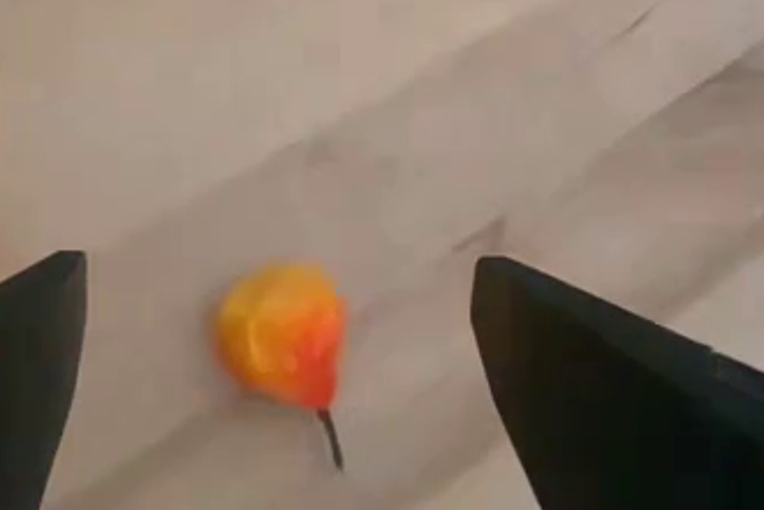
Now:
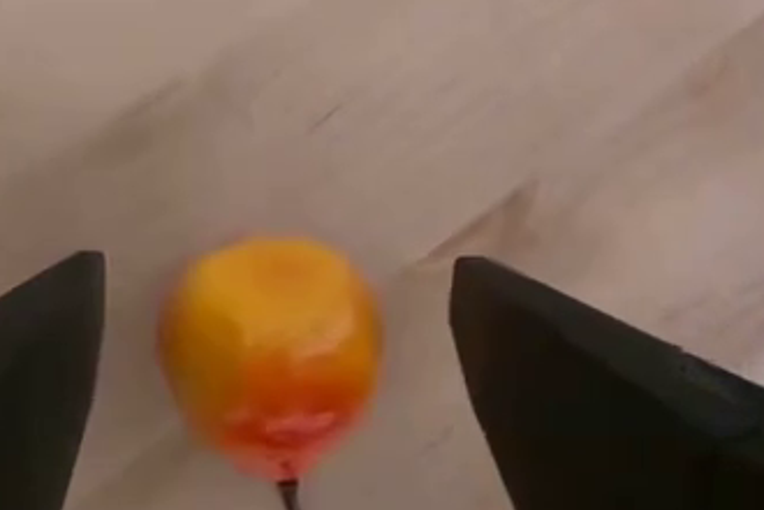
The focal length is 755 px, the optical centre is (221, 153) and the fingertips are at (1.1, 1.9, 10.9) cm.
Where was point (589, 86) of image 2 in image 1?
[540, 157]
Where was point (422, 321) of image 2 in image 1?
[441, 296]
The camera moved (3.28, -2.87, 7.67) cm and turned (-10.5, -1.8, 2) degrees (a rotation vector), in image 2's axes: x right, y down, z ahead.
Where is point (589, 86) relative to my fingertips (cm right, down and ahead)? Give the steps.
In image 1: (540, 157)
Lens distortion: small
Corrected for the turn = (540, 157) rotated by (10.5, 1.8, -2) degrees = (572, 4)
Parallax in y = 4 - 86 = -82 px
Pixels from centre = 4 - 153 = -149 px
Depth = (focal length · move down - pixels from centre · move ahead) / parallax = (755 · (-2.87) - (-149) · 7.67) / (-82) = (-2166.85 - (-1142.83)) / (-82) = -1024.02 / (-82) = 12.5 cm
Right of the camera = (x - centre x) · depth / focal length = (589 - 221) · 12.5 / 755 = 6.1 cm
Down from the camera = (y - centre y) · depth / focal length = (86 - 153) · 12.5 / 755 = -1.1 cm
From the fingertips = (right, down, depth) - fingertips = (6.1, -1.1, 12.5) - (1.1, 1.9, 10.9) = (5.0, -3.0, 1.6) cm
Would closing now pinch that exact spot? no
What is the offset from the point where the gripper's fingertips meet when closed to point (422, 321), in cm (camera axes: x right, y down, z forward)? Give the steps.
In image 1: (441, 296)
Lens distortion: small
Corrected for the turn = (441, 296) rotated by (10.5, 1.8, -2) degrees = (466, 149)
Parallax in y = 149 - 321 = -172 px
Pixels from centre = 149 - 153 = -4 px
Depth = (focal length · move down - pixels from centre · move ahead) / parallax = (755 · (-2.87) - (-4) · 7.67) / (-172) = (-2166.85 - (-30.68)) / (-172) = -2136.17 / (-172) = 12.4 cm
Right of the camera = (x - centre x) · depth / focal length = (422 - 221) · 12.4 / 755 = 3.3 cm
Down from the camera = (y - centre y) · depth / focal length = (321 - 153) · 12.4 / 755 = 2.8 cm
From the fingertips = (right, down, depth) - fingertips = (3.3, 2.8, 12.4) - (1.1, 1.9, 10.9) = (2.2, 0.9, 1.5) cm
Would closing now pinch that exact spot? maybe
